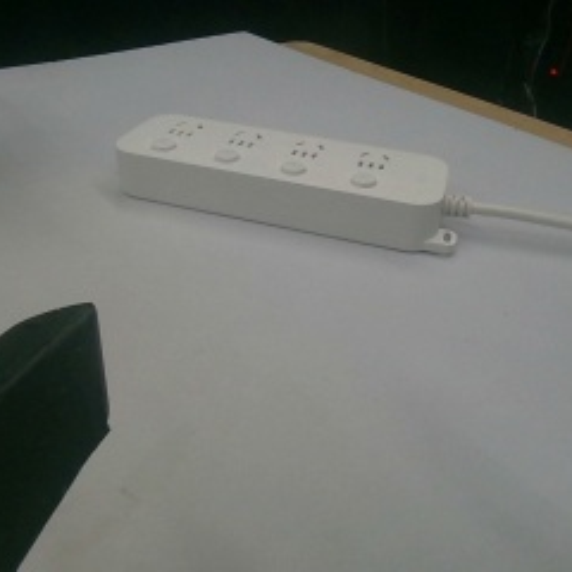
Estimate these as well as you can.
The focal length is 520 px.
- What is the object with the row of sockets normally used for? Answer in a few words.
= Powering several electrical devices
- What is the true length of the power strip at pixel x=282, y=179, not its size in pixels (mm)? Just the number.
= 192
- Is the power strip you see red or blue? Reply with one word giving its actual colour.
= White
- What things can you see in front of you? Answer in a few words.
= A power strip with its cable, a white surface, and a dark gripper finger
